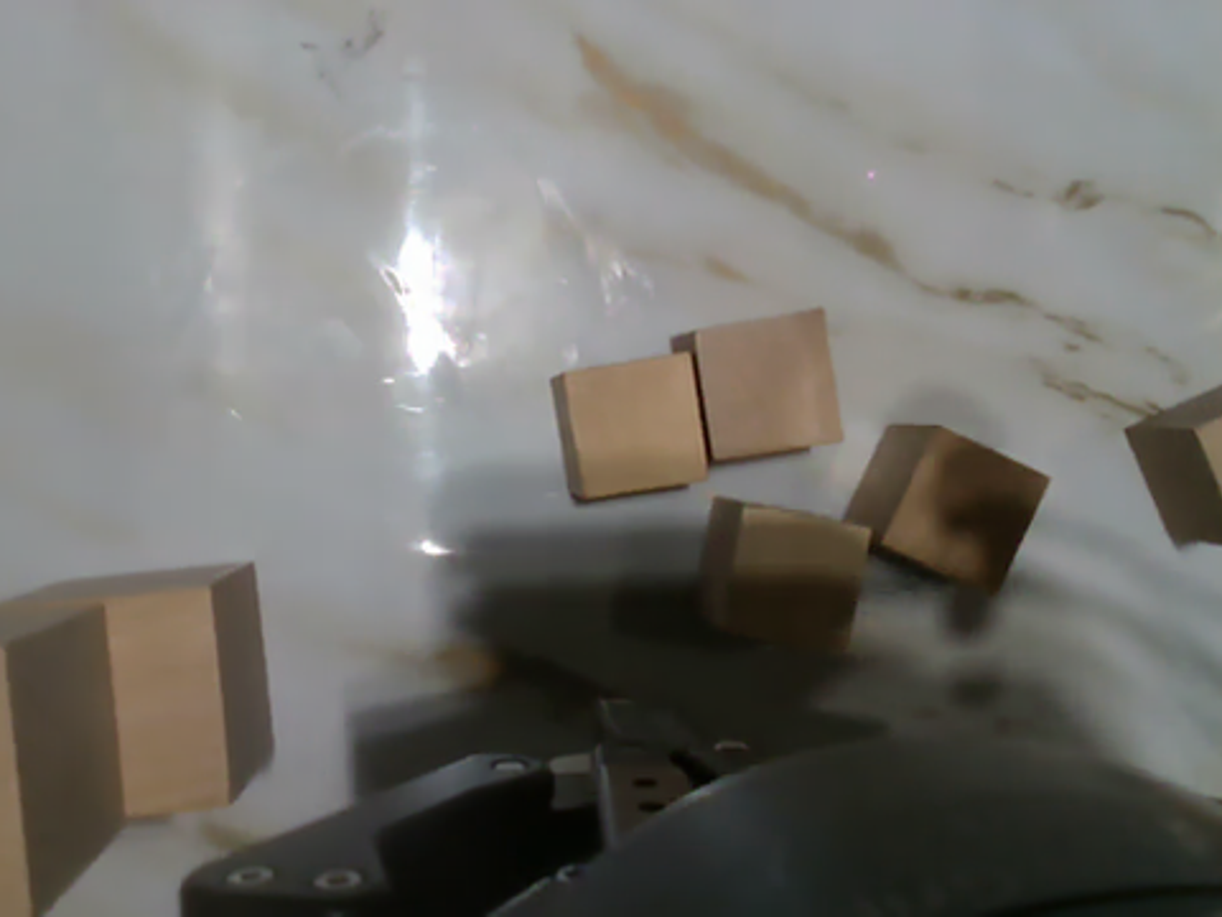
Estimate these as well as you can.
Operator: Report the depth value at the block at (948, 497).
A: 422mm
B: 261mm
Robot: B
Operator: Measured side to side, is the block at (948, 497) larger than 60mm?
A: No
B: Yes
Robot: A
